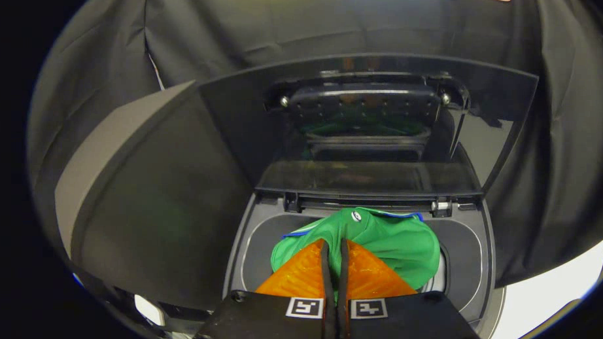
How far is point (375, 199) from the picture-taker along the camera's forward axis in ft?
0.926

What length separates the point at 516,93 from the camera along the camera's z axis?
111 millimetres

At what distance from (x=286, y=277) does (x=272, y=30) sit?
0.801 meters

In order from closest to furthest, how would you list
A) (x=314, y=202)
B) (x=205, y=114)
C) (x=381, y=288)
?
(x=381, y=288) → (x=205, y=114) → (x=314, y=202)

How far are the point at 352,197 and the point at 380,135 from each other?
0.401 ft

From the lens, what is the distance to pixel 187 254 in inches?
9.72

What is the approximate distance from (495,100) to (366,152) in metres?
0.155

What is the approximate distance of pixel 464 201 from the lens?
234mm

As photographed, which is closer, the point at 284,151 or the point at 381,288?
the point at 381,288

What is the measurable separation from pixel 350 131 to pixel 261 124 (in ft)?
0.331

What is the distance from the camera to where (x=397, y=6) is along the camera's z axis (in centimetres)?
42.1

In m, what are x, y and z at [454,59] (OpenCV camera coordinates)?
(0.123, -0.105, 0.121)

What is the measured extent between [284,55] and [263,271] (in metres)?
0.739

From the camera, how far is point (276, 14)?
55.0 cm

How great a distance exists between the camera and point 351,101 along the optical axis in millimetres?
181

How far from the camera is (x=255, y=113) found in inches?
8.98

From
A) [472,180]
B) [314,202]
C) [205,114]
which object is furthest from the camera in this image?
[314,202]

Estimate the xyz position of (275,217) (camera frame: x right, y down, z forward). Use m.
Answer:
(-0.042, 0.085, 0.324)

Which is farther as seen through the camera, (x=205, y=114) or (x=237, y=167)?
(x=237, y=167)

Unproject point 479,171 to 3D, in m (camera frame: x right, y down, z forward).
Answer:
(0.214, 0.007, 0.196)

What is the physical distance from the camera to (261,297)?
0.071 meters

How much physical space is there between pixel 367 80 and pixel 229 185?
26.7 cm

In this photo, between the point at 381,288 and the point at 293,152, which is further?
the point at 293,152
